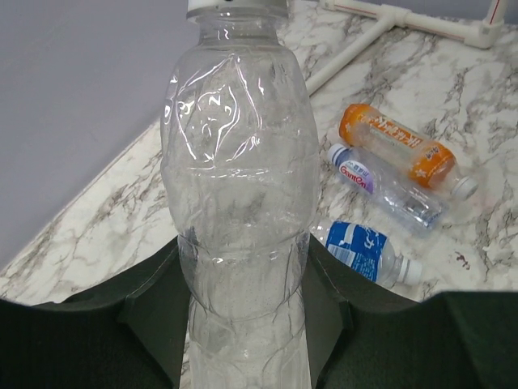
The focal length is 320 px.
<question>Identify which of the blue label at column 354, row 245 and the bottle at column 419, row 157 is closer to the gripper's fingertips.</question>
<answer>the blue label</answer>
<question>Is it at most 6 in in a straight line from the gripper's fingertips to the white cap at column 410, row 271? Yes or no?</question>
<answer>no</answer>
